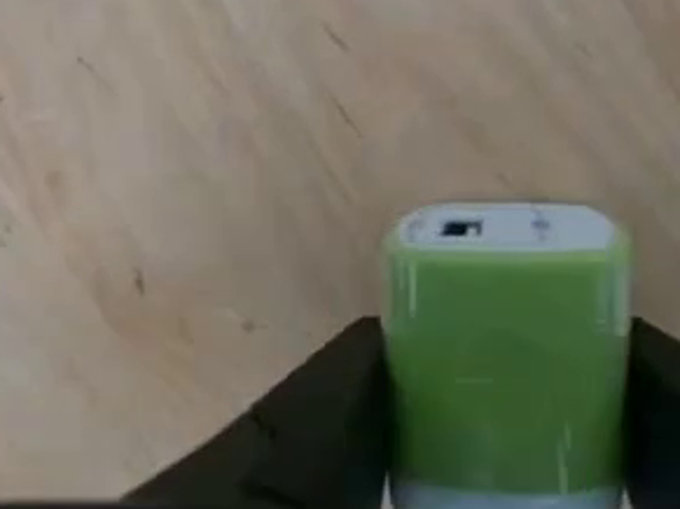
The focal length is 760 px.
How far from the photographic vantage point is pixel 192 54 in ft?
0.353

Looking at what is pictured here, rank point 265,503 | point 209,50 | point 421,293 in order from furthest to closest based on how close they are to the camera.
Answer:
point 209,50
point 421,293
point 265,503

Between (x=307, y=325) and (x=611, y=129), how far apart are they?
0.171 ft

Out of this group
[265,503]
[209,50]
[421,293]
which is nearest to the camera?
[265,503]

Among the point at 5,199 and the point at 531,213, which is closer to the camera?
the point at 531,213

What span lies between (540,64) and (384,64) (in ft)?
0.068

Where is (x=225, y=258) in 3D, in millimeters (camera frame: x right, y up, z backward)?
(-17, 0, -115)

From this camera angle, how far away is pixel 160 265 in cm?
11.9

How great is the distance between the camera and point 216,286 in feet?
0.383

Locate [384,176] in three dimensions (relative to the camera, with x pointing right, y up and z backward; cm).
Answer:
(0.6, 1.1, -10.4)

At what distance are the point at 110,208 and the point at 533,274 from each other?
0.225 feet

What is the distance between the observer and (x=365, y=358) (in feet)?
0.291

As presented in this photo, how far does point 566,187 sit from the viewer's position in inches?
3.84

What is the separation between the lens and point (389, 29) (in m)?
0.099

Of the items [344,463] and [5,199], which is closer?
[344,463]

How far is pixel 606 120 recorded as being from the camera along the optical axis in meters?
0.094

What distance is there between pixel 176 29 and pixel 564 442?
0.075 m

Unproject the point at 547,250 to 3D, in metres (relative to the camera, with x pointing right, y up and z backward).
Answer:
(0.022, 0.000, -0.079)

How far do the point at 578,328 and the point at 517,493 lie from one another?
21mm

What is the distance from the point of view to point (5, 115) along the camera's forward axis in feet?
0.391

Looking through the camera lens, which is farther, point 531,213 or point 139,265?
point 139,265

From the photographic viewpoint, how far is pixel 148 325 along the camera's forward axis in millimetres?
122
